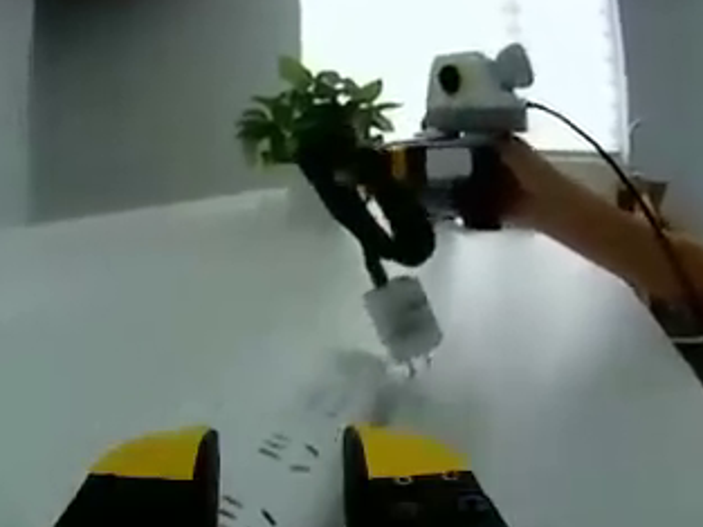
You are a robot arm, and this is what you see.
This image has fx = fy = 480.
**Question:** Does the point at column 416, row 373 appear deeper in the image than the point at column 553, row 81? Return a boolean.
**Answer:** False

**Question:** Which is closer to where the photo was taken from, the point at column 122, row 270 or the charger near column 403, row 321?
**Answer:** charger near column 403, row 321

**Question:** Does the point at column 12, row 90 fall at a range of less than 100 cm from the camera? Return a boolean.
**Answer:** False

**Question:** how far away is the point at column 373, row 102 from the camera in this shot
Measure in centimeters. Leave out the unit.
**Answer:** 104.1

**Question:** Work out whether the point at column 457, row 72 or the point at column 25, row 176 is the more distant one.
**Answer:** point at column 25, row 176

